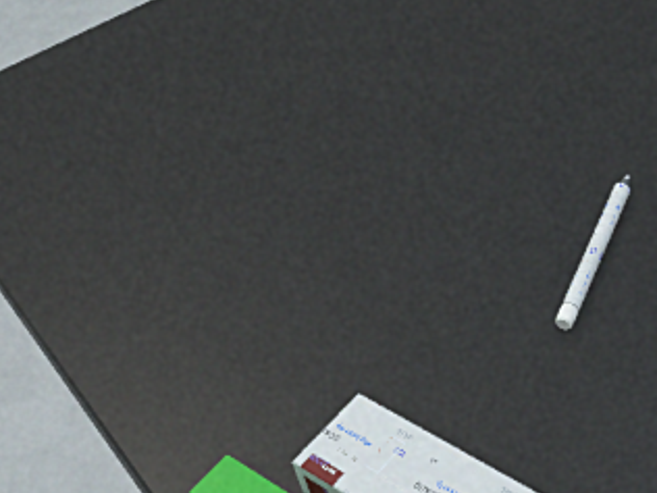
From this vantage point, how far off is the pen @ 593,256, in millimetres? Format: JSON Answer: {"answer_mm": 741}
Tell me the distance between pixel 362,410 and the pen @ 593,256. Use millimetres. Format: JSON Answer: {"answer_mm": 170}
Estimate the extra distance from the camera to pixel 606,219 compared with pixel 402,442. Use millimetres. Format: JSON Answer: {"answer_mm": 117}
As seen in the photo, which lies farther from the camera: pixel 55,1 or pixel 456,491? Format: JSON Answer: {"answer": "pixel 55,1"}
